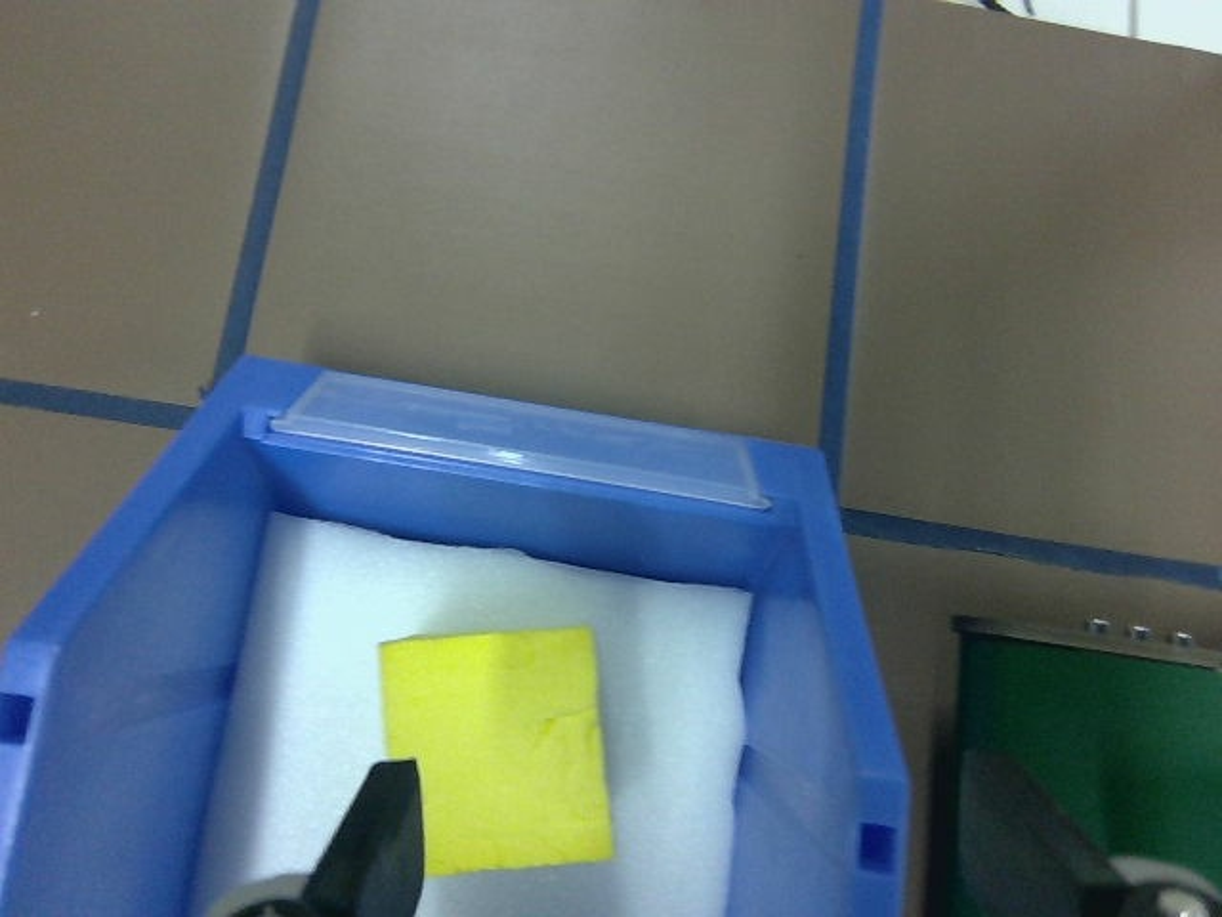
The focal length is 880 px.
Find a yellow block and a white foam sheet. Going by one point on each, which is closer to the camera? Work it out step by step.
Yellow block: at (493, 711), depth ≈ 24.1 cm
White foam sheet: at (340, 591), depth ≈ 30.4 cm
Compare the depths: 24.1 < 30.4
Closer to the camera: yellow block
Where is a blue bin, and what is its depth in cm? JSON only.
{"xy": [117, 677], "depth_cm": 22.6}
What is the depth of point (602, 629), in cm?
30.8
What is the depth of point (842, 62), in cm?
38.9
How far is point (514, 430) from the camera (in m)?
0.289
